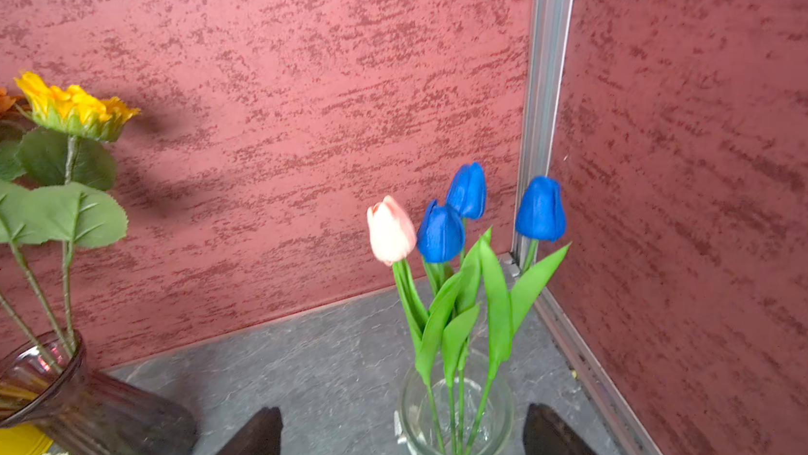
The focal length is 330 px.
**Question:** For lining up with the blue tulip seen at (x=441, y=234), which lateral direction is correct for the gripper?
**Answer:** Right.

**Question:** Is the Euclidean distance from the gripper fingertips to the pink tulip seen at (x=392, y=238) at most 110 millimeters?
**Answer:** No.

**Question:** Does the gripper undershoot the blue tulip seen at (x=441, y=234) with its fingertips when it advances 300 millimeters in its pointing direction?
**Answer:** No.

